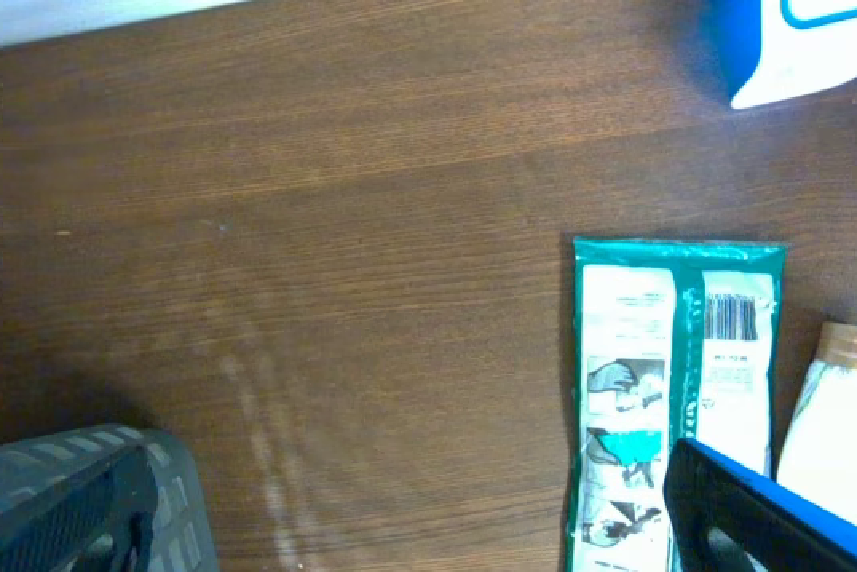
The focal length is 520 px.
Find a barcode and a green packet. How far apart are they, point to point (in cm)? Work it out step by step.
Barcode: pixel (728, 309), depth ≈ 34.5 cm
Green packet: pixel (675, 297), depth ≈ 34.6 cm
Gap in the image plane ≈ 3.6 cm
Depth gap = 34.6 - 34.5 = 0.1 cm
Straight-line distance = √(gap in the image plane² + depth gap²) = √(3.6² + 0.1²) = 3.6 cm
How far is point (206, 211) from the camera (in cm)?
38.8
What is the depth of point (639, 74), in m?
0.373
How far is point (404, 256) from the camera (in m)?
0.378
